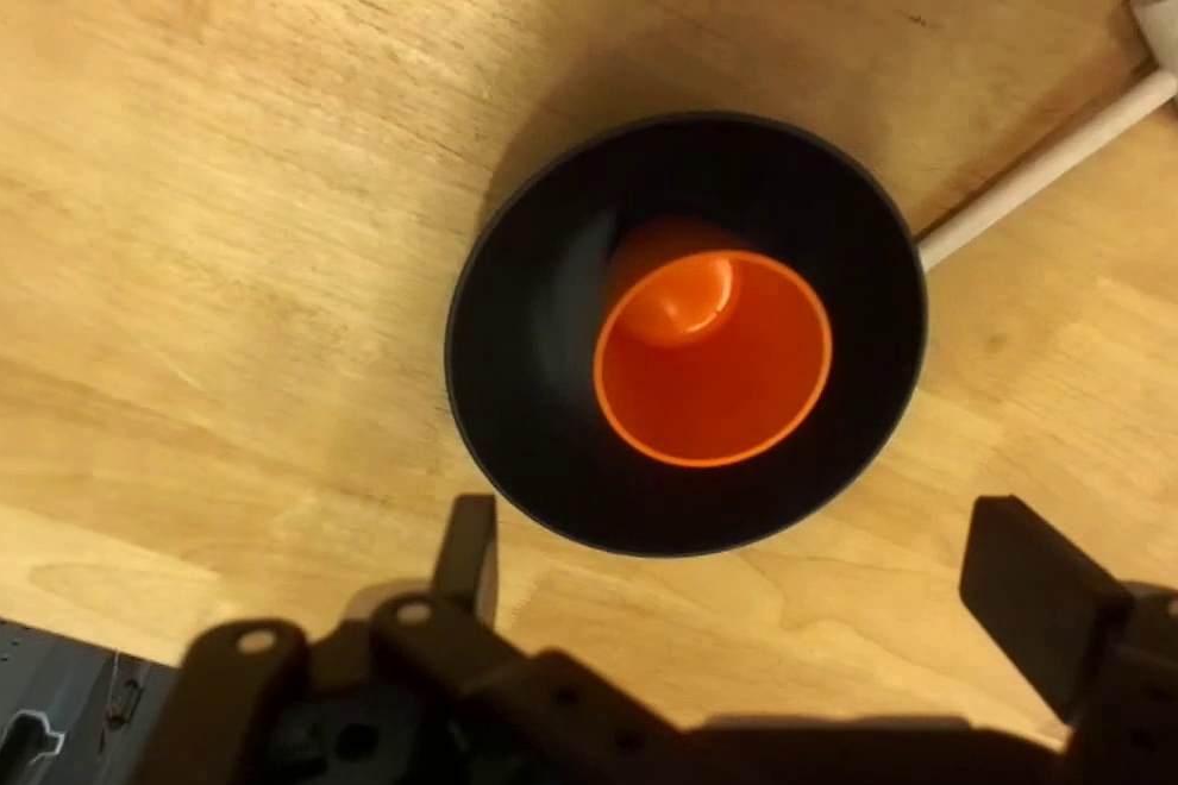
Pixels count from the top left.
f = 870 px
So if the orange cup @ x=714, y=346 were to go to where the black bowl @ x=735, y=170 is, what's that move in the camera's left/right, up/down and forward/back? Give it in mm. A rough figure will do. 1 mm right, 59 mm up, 43 mm back
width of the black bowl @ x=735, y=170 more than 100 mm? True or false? true
